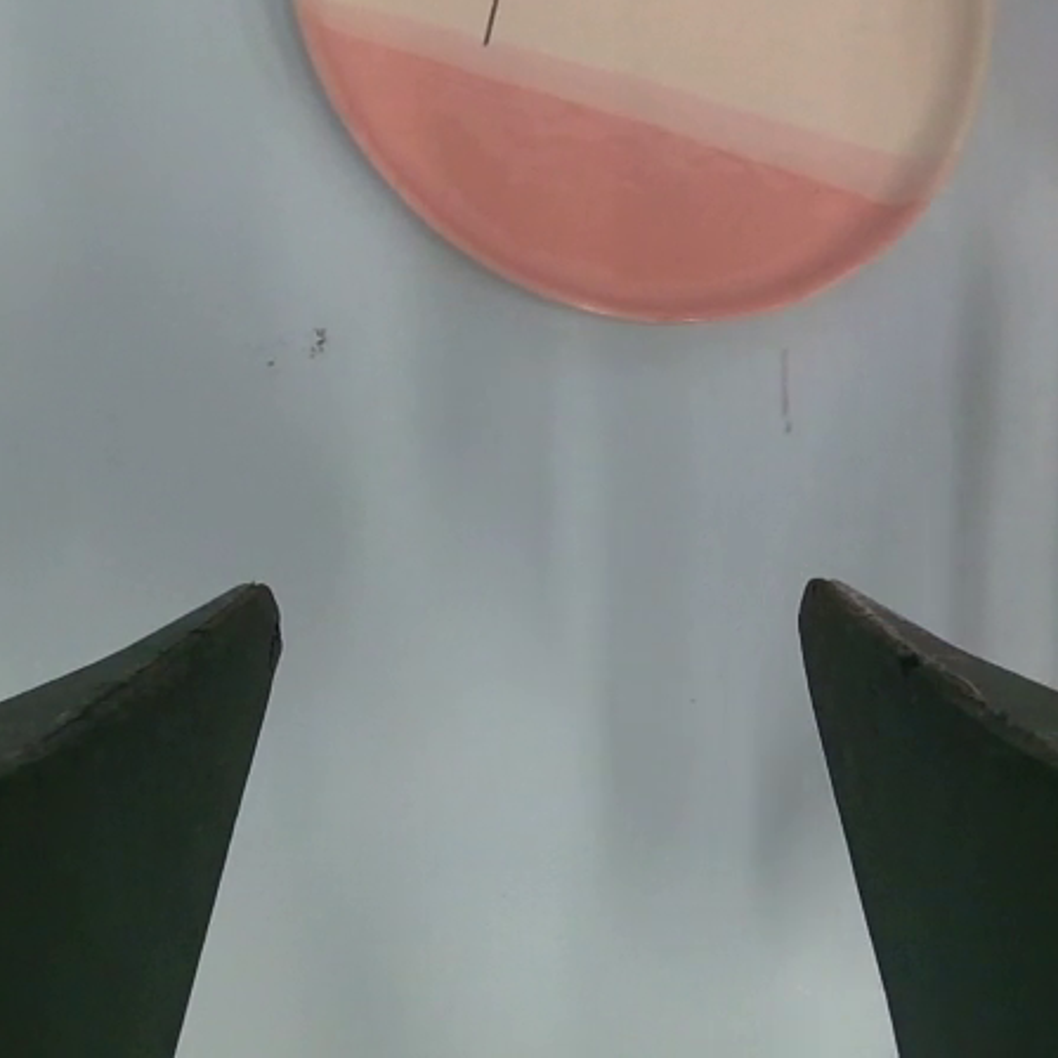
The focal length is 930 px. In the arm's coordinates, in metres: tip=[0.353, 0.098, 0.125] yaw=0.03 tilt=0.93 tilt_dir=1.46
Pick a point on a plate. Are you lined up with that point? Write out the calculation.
Plate: pixel (676, 123)
Spot straight below the gripper: (463, 575)
Offset right in the image ≈ 0.061 m
Offset up in the image ≈ 0.130 m
Image right, in the arm's axes = (cos(yaw), sin(yaw)) = (cos(0.03), sin(0.03)) = (1.000, 0.030)
Image up, in the arm's axes = (-sin(yaw), cos(yaw)) = (-0.030, 1.000)
Move = offset right × image right + offset up × image up = 0.061 × (1.000, 0.030) + 0.130 × (-0.030, 1.000) = (0.057, 0.132) m
New position = tip + move = (0.353, 0.098) + (0.057, 0.132) = (0.410, 0.230) m
Distance to move = √(0.057² + 0.132²) = 0.144 m
Lined up (within 0.02 m)? 0.144 ≥ 0.02, so no
